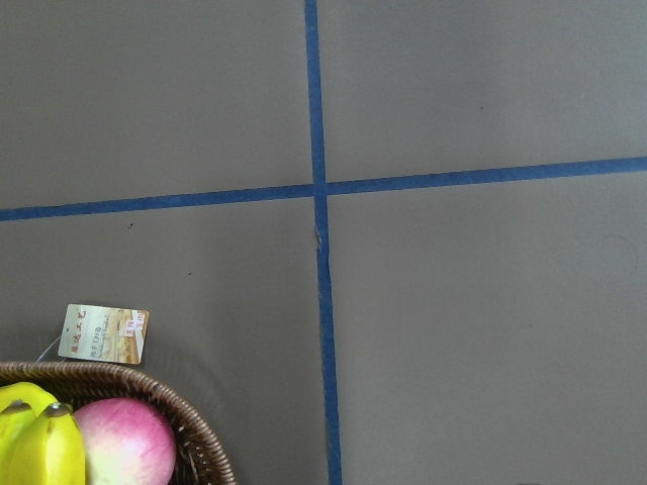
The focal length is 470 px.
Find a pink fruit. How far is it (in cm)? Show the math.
Location: (126, 439)
Opposite edges: (83, 441), (175, 441)
Size in pixels = 175 - 83 = 92 px
Physical size ~ 6.1 cm
Depth = focal length * physical size / size in pixels = 470 * 6.1 / 92 = 31.2 cm
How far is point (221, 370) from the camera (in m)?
0.369
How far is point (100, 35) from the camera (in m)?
0.399
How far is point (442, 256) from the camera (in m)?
0.352
